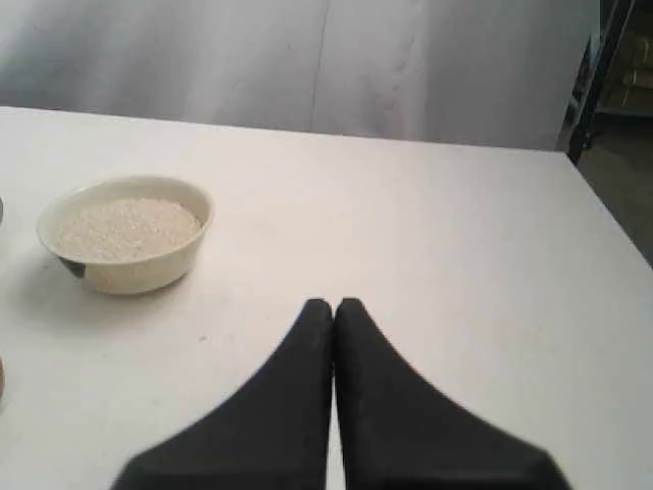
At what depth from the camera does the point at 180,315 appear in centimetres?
37.8

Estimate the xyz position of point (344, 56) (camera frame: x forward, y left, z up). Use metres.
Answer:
(0.789, -0.030, 0.263)

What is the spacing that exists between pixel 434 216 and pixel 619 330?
0.19 m

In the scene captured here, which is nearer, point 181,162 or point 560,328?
point 560,328

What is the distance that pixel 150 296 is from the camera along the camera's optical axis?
0.39 m

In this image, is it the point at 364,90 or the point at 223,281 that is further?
the point at 364,90

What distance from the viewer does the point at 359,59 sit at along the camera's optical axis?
790 millimetres

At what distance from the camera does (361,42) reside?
0.78 metres

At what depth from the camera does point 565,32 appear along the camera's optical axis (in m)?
0.76

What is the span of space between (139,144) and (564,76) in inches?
25.40

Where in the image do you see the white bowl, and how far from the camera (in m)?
(138, 270), 0.358 m

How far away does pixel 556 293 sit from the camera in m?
0.43

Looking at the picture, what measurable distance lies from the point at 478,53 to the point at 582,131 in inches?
13.06

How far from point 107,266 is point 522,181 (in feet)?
1.56

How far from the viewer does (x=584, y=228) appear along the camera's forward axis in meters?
0.53

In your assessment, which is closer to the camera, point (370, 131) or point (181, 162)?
point (181, 162)

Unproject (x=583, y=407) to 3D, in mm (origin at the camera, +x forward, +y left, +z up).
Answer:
(337, -171, -122)

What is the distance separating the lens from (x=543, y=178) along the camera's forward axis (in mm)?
620
